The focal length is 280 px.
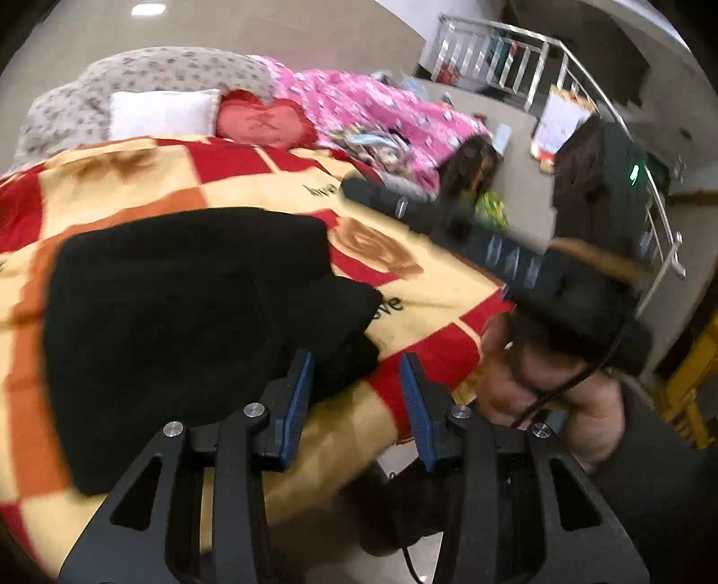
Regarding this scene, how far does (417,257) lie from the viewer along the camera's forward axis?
0.363 m

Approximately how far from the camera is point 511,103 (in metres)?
1.574

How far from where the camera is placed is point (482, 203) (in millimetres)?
1673

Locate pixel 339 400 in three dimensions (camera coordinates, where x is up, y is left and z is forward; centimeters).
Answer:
(-6.8, 1.0, 16.7)

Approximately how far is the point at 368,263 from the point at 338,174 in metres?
0.268

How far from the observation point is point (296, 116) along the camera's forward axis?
936 millimetres

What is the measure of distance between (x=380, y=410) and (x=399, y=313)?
10.4 centimetres

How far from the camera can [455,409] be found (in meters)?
0.077

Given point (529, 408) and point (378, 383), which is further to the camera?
point (378, 383)

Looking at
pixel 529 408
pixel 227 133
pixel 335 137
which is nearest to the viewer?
pixel 529 408

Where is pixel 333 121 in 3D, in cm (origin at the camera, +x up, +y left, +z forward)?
(82.4, 10.4, 114.8)

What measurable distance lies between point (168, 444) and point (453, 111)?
123.0cm

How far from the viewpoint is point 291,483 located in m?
0.114

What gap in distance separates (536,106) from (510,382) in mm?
2399

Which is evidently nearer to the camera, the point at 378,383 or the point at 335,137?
the point at 378,383

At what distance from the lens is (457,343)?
240 millimetres

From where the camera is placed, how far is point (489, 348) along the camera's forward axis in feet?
0.453

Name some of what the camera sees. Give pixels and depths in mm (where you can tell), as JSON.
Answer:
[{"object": "red heart cushion", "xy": [263, 121], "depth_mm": 832}, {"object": "grey quilt", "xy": [148, 72]}, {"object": "pink quilt", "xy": [373, 108], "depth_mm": 1050}, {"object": "metal railing", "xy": [507, 59]}, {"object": "white pillow", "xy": [164, 115], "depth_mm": 581}, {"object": "black pants", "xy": [180, 324]}]
